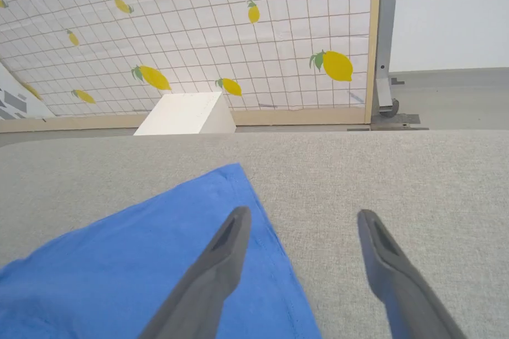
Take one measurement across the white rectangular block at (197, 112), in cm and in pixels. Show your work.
Actual size ~ 25.6 cm
Edge pixels: (149, 114), (229, 112)
Apparent size = sqrt((229 - 149)**2 + (114 - 112)**2) = 80 px
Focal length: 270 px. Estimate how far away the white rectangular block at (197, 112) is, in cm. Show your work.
Distance from the camera = focal length * actual size / apparent size = 270 * 25.6 / 80 = 86.4 cm
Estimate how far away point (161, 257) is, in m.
0.262
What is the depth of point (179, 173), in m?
0.348
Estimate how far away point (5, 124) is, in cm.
120.6
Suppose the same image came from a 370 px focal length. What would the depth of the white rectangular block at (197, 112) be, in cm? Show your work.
Distance from the camera = focal length * actual size / apparent size = 370 * 25.6 / 80 = 118.4 cm
